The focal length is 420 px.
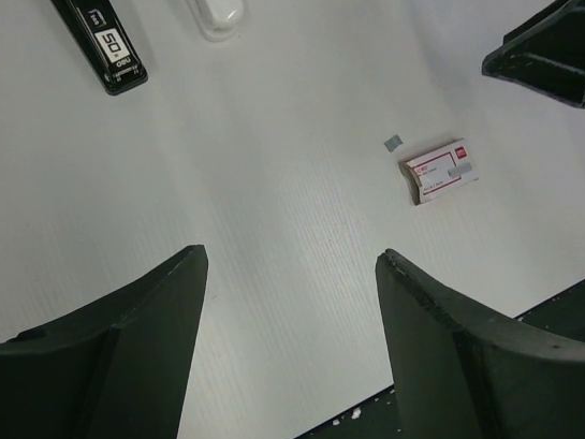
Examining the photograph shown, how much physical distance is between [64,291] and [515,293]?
38.7cm

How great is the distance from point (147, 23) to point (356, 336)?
296 millimetres

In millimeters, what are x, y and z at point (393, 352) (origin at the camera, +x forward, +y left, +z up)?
(124, -30, -39)

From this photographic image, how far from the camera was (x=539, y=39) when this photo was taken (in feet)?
0.89

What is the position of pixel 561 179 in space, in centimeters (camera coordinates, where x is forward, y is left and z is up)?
(42.7, -27.5, 4.1)

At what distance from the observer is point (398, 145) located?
14.54 inches

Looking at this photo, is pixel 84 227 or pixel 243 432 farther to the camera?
pixel 243 432

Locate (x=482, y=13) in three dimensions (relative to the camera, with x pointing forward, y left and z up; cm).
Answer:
(40.5, -18.7, 20.3)

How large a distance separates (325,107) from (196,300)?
0.821 ft

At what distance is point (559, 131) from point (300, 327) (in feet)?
1.10

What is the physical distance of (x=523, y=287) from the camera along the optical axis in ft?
1.33

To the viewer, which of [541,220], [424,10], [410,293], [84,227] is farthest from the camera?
[541,220]

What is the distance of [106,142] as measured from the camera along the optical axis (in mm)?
295

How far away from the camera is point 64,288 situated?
28.4 centimetres

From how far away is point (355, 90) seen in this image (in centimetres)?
35.8

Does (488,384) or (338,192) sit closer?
(488,384)

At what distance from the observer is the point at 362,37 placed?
36.3 centimetres

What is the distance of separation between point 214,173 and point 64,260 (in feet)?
0.39

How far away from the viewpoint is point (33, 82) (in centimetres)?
28.2

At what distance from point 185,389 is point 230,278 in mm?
194

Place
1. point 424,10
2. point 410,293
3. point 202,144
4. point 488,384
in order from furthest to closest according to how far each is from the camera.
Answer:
point 424,10, point 202,144, point 410,293, point 488,384

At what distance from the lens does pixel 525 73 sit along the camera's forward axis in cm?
29.1

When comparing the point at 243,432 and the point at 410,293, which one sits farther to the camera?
the point at 243,432
